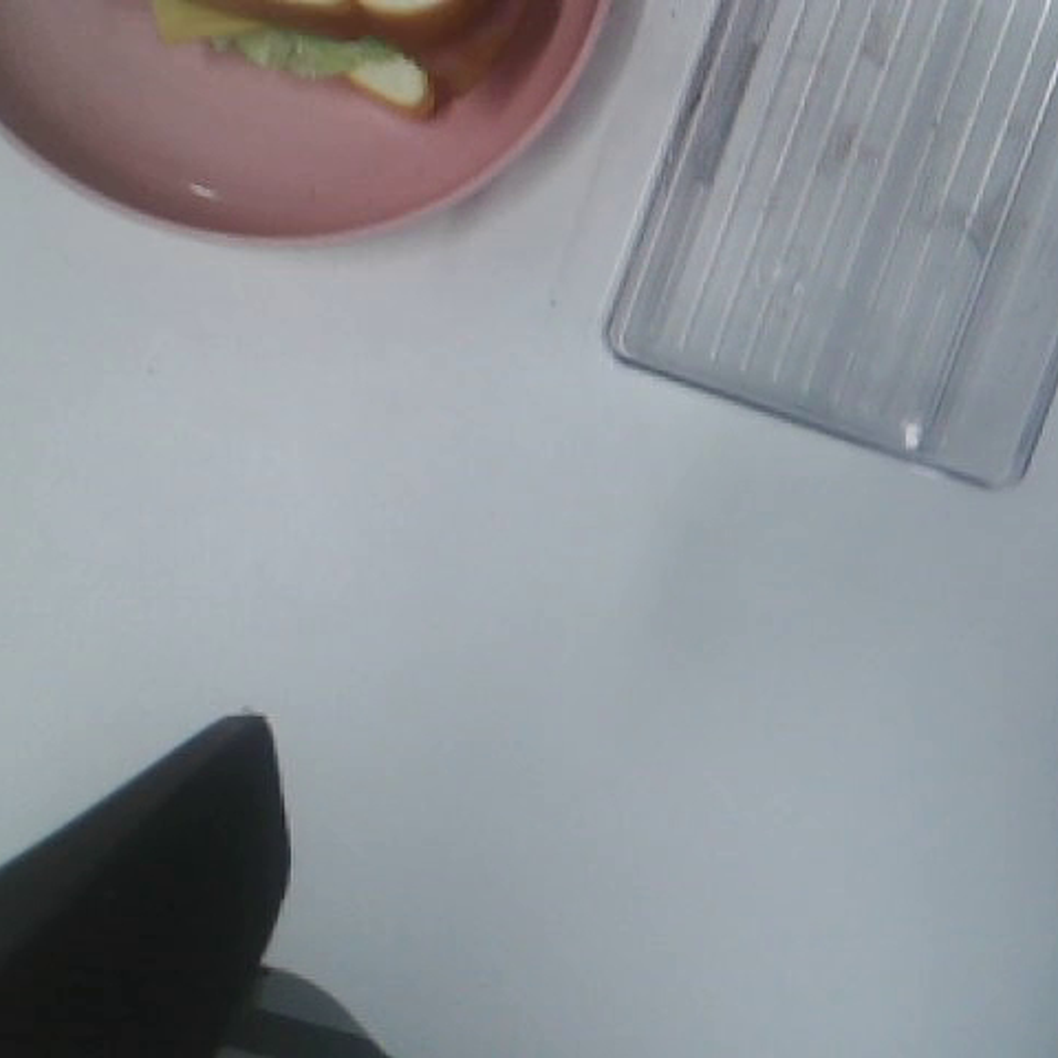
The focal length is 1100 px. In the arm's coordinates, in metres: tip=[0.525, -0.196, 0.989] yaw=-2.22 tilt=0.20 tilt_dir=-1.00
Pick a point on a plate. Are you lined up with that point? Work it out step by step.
Plate: pixel (195, 137)
Going straight down, the gripper lands at: (597, 453)
Offset right in the picture ≈ -0.123 m
Offset up in the picture ≈ 0.099 m
Picture right, in the arm's axes = (cos(yaw), sin(yaw)) = (cos(-2.22), sin(-2.22)) = (-0.605, -0.797)
Picture up, in the arm's axes = (-sin(yaw), cos(yaw)) = (0.797, -0.605)
Move = offset right · picture right + offset up · picture up = -0.123 · (-0.605, -0.797) + 0.099 · (0.797, -0.605) = (0.153, 0.038) m
Target = tip + move = (0.525, -0.196) + (0.153, 0.038) = (0.678, -0.158) m
Length of the move = √(0.153² + 0.038²) = 0.158 m
Lined up (within 0.02 m)? 0.158 ≥ 0.02, so no
